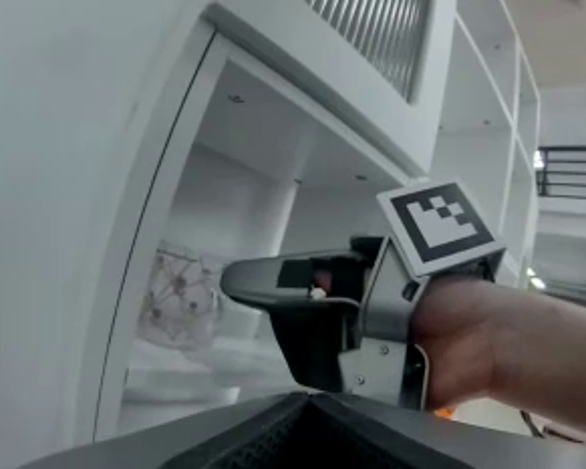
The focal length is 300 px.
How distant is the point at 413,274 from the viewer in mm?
161

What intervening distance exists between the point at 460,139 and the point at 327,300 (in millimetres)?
745

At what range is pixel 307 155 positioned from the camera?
36.4cm

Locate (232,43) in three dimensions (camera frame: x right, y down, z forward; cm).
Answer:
(-4.5, -14.3, 20.6)

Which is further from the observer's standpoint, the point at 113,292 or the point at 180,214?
the point at 180,214

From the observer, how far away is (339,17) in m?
0.255

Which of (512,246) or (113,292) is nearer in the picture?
(113,292)

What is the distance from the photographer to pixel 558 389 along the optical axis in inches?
4.91

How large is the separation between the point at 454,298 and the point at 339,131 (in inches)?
7.45

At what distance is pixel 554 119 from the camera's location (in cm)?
324.0

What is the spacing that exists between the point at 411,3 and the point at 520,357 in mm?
414

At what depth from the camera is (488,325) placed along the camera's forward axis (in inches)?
5.97

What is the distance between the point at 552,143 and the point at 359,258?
16.568ft

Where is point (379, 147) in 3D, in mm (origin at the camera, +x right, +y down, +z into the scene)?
(93, -95, 318)

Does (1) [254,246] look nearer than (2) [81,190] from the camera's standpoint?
No

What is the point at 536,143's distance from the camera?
818 millimetres

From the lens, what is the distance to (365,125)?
287 mm

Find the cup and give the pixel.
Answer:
(178, 298)
